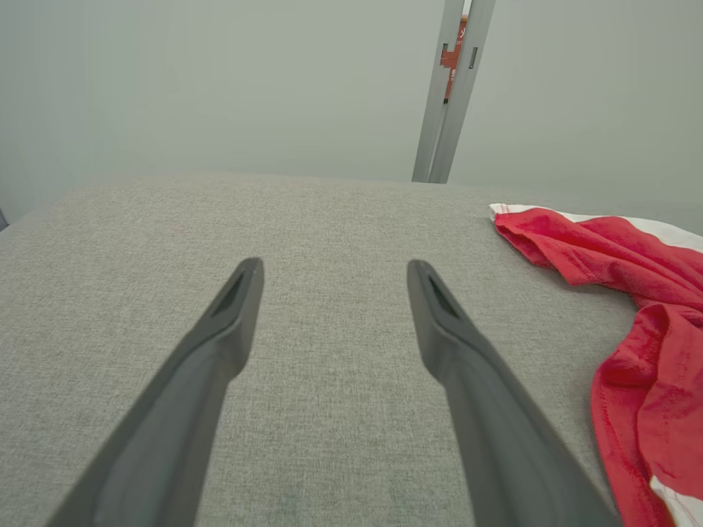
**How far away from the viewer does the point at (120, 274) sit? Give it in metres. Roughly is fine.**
about 0.26 metres

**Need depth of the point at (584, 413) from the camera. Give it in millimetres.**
about 208 millimetres

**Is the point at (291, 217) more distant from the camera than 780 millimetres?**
no

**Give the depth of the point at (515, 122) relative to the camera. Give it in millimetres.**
about 705 millimetres

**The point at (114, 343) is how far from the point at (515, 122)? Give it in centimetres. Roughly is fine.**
about 75 centimetres

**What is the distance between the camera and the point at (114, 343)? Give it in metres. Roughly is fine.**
about 0.21 metres

